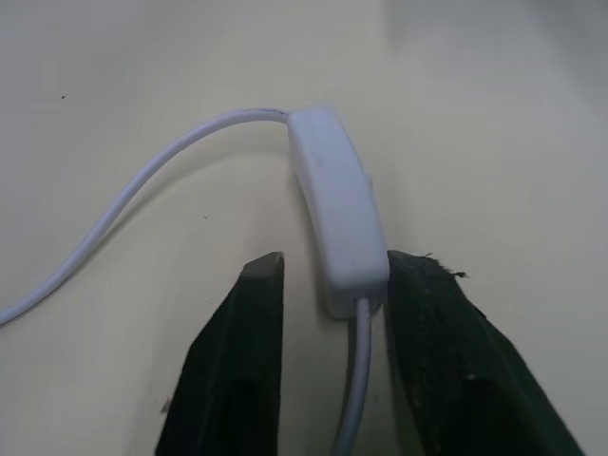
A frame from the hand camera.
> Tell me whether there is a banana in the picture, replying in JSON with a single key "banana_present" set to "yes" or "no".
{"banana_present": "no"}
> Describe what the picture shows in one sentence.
A white rectangular plastic piece with a thin white cord coming out of each end sits between two dark gripper fingers above a pale surface.
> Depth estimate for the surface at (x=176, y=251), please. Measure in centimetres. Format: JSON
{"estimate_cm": 12.0}
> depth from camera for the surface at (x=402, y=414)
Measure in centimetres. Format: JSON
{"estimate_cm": 8.3}
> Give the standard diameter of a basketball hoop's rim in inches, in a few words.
18 inches
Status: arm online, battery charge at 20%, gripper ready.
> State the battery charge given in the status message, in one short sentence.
The battery charge is at 20%.
